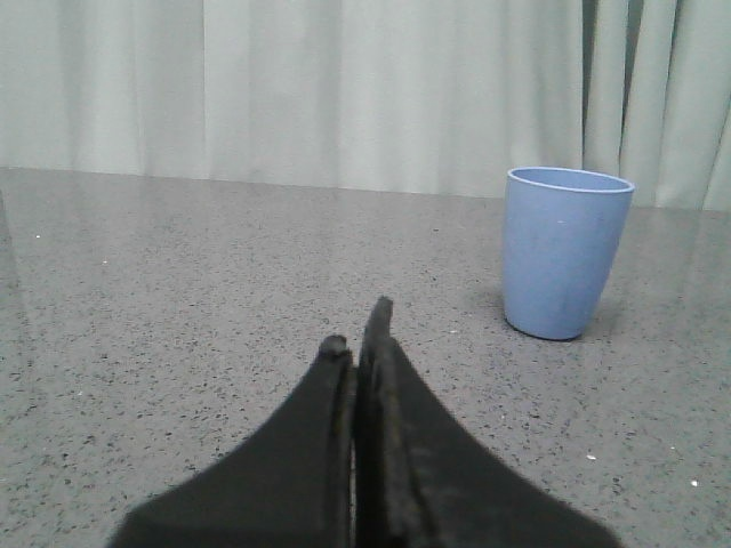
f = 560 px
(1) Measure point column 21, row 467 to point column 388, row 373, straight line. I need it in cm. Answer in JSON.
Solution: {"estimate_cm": 21.4}
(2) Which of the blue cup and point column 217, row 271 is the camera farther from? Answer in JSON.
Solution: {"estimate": "point column 217, row 271"}
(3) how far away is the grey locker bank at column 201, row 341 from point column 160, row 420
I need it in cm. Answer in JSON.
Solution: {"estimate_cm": null}
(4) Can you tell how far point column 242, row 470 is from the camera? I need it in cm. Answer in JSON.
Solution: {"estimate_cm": 6.8}
